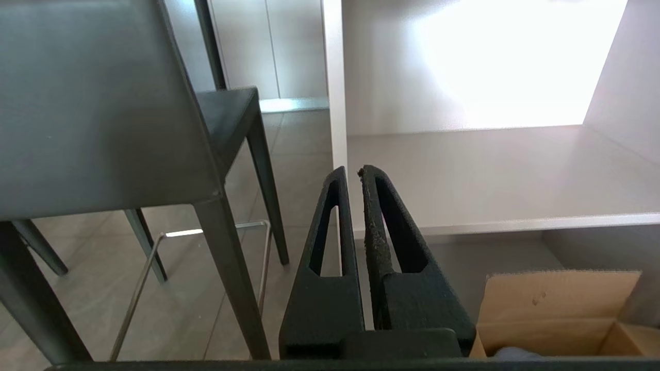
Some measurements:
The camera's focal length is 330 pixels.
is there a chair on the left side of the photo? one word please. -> yes
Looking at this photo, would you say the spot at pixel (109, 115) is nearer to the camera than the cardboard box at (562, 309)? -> Yep.
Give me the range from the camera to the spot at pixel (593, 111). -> The camera is 26.8 inches from the spot at pixel (593, 111).
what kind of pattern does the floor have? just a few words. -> large tiles with thin lines
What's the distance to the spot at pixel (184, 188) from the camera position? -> 16.9 inches, roughly.
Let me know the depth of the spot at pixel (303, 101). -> It's roughly 86.3 inches from the lens.
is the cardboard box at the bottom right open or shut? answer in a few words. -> it's open
